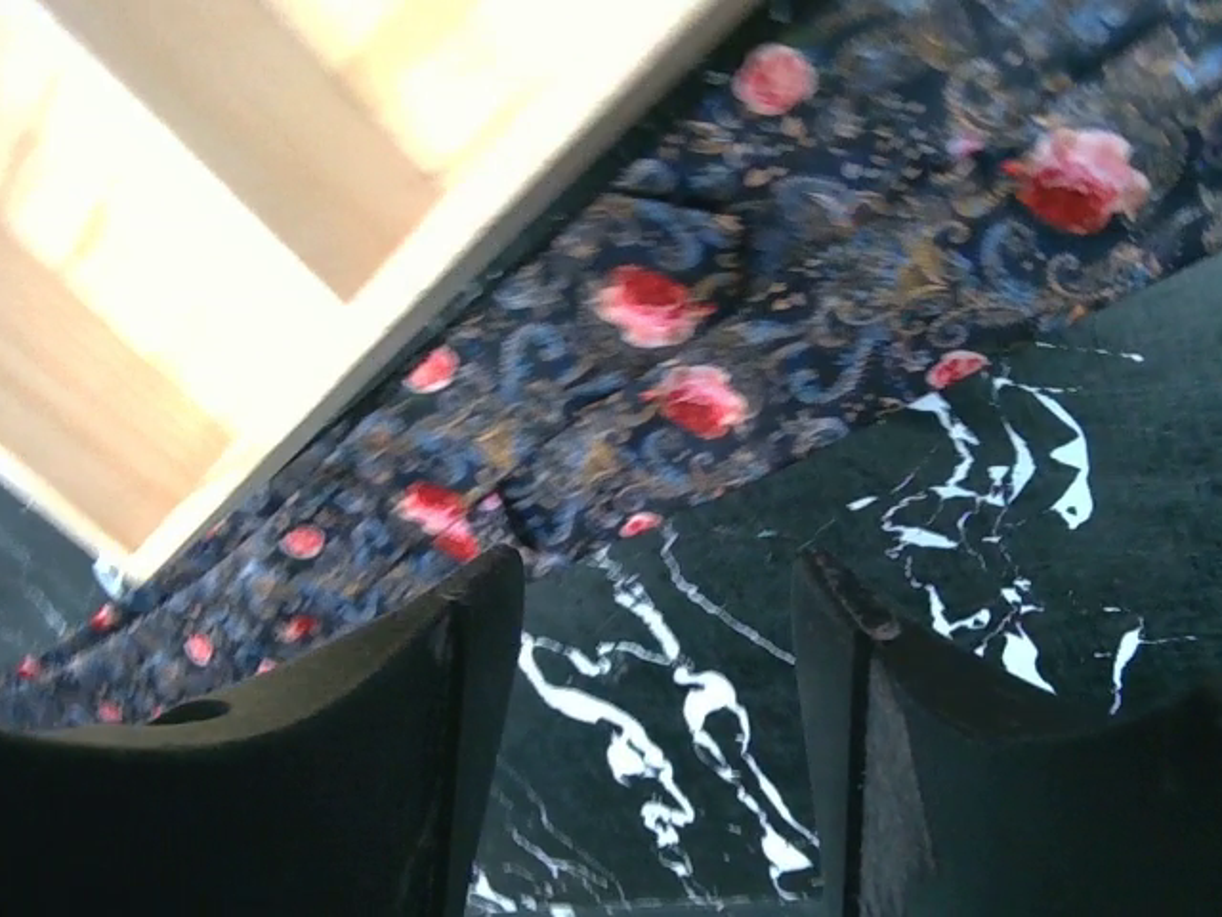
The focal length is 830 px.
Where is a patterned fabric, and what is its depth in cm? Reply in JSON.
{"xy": [955, 163], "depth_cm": 13.9}
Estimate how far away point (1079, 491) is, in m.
0.172
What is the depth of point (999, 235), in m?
0.142
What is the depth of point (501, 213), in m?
0.122
